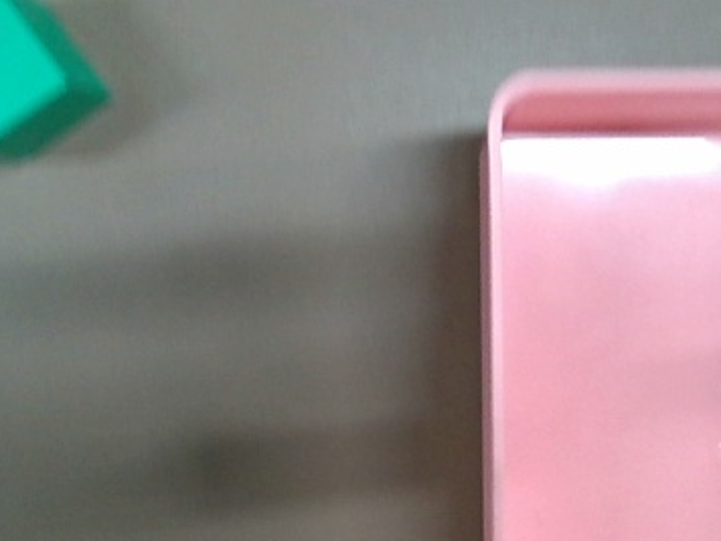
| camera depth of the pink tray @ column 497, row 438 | 253 millimeters |
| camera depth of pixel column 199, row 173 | 346 millimeters |
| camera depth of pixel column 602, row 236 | 342 millimeters |
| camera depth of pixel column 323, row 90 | 340 millimeters |
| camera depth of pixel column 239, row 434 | 359 millimeters |
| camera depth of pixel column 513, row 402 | 353 millimeters |
